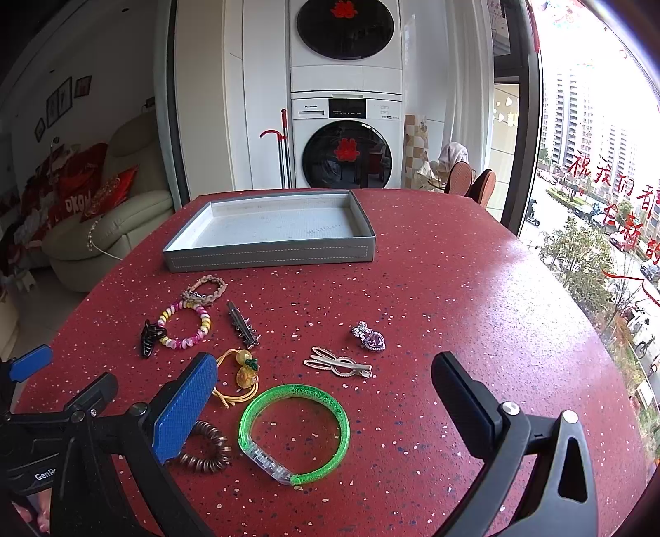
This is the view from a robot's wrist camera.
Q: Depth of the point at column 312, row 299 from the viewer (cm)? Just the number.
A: 27.3
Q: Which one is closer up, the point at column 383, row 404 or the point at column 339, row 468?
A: point at column 339, row 468
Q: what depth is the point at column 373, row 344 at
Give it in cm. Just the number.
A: 21.4
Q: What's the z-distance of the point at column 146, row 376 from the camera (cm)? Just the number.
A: 18.5
